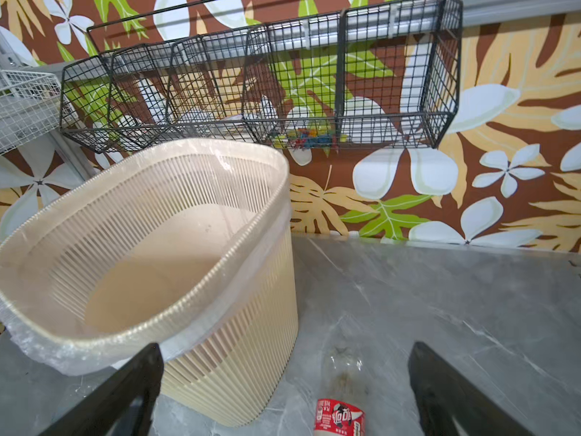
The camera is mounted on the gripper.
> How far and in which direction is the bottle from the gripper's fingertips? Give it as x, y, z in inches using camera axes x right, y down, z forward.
(2.7, 6.8, 7.8)
